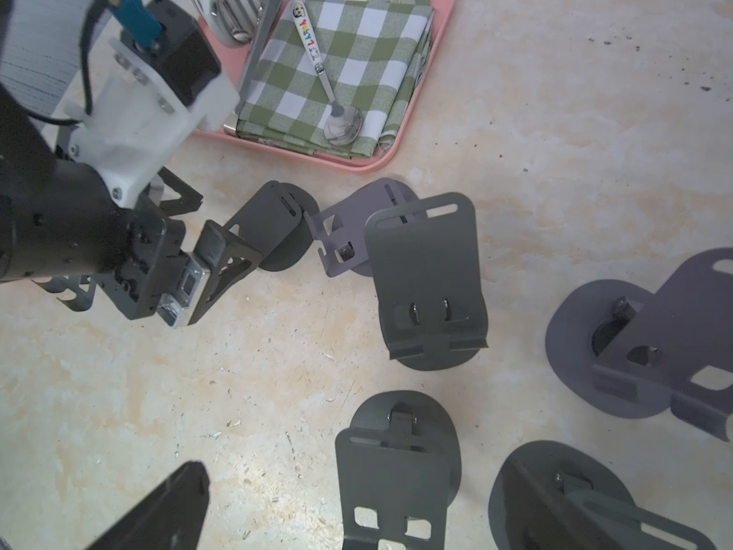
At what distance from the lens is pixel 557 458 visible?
20.3 centimetres

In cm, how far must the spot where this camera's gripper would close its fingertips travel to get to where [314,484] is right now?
17.3

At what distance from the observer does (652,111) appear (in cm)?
25.3

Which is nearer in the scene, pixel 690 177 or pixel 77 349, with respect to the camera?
pixel 690 177

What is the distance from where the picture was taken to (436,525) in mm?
156

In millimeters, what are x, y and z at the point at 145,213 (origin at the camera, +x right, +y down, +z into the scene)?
(-119, -30, 164)

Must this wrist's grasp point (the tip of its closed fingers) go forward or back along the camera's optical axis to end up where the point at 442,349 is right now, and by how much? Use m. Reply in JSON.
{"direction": "forward", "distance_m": 0.093}

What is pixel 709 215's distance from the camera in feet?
0.737

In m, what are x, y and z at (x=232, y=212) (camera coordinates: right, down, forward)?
(-0.140, -0.059, 0.317)

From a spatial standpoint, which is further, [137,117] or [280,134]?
[280,134]

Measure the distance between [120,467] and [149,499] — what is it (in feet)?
0.942

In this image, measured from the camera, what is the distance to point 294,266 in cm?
28.5

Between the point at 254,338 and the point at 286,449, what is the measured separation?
3.63 inches

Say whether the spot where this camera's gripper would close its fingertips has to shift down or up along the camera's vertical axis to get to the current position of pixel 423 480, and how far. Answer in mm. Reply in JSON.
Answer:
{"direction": "down", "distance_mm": 39}

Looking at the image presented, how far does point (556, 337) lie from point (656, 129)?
16.9 cm

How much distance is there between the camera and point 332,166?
0.984 ft

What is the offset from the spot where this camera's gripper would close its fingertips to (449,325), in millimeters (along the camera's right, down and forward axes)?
(52, -27, 93)

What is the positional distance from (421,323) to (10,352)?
471 millimetres

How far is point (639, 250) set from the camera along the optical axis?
228mm

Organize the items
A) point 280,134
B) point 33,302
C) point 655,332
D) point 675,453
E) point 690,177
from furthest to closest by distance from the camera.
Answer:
point 33,302
point 280,134
point 690,177
point 675,453
point 655,332

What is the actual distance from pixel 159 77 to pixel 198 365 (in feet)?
0.721

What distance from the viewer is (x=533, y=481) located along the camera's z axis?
0.257ft

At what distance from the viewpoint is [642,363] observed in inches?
6.46

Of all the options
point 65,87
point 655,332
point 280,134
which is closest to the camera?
point 655,332

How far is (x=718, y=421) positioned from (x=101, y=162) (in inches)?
12.83

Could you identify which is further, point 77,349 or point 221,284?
point 77,349

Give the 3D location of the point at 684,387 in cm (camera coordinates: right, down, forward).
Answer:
(15.5, 5.2, 15.4)
